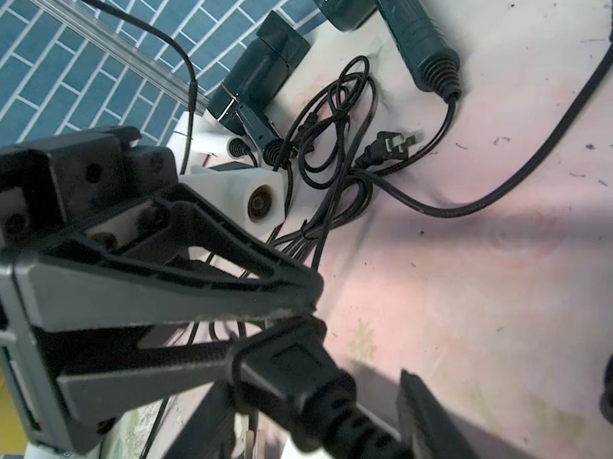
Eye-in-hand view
Operator: sideways offset the plug at 391,146 vs gripper
Robot: The left-right offset of the plug at 391,146 with respect to the end effector is 0.058 m to the right.
Operator: In the gripper's frame of reference, is the plug at 391,146 up or down from the jaws' axis, and how much?
Robot: Viewed through the wrist-mounted camera, the plug at 391,146 is displaced vertically from the gripper's boresight by 0.003 m up.
Operator: How much approach distance remains between the fingertips and the plug at 391,146?
Robot: The gripper's remaining advance to be level with the plug at 391,146 is 0.173 m.
